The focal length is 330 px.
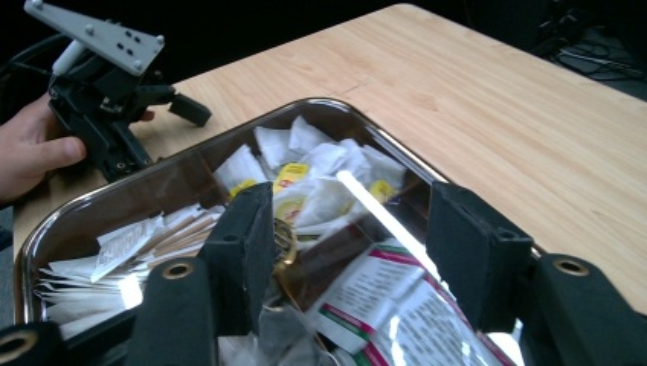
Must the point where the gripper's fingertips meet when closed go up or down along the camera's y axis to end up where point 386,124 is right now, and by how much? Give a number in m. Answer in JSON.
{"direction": "up", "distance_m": 0.070}

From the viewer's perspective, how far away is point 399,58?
44.7cm

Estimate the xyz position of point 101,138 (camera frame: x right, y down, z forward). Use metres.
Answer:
(-0.174, -0.035, 0.259)

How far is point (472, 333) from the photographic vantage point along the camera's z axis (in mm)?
162

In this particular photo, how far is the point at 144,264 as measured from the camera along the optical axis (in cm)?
21.2

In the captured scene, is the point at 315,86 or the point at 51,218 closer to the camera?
the point at 51,218

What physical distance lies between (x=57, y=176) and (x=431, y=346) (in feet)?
1.22

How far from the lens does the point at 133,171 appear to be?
0.799ft

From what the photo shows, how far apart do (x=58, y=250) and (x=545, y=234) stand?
359 mm

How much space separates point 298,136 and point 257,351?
0.17m

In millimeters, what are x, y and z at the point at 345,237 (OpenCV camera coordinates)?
(15, 35, 214)

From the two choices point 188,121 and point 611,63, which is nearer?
point 188,121

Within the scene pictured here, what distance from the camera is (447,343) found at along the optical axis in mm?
162

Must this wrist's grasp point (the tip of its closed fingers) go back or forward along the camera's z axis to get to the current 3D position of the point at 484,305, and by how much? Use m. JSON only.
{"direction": "back", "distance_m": 0.040}

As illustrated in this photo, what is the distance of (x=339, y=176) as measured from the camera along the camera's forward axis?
245 mm

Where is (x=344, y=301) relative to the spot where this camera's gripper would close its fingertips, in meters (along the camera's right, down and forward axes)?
(0.003, 0.060, 0.073)

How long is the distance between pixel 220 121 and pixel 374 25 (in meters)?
0.30

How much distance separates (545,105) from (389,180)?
0.774ft

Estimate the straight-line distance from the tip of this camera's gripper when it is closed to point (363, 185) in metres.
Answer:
0.13

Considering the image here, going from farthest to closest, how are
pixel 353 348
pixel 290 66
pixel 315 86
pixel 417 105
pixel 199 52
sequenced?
1. pixel 199 52
2. pixel 290 66
3. pixel 315 86
4. pixel 417 105
5. pixel 353 348

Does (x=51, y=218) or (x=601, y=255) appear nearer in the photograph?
(x=51, y=218)

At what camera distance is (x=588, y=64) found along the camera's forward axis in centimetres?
153.7

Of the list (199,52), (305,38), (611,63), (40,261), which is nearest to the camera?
(40,261)

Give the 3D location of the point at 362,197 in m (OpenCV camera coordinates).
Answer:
(0.027, 0.010, 0.232)

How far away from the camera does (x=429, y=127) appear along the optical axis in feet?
1.15

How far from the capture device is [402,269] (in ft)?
0.63
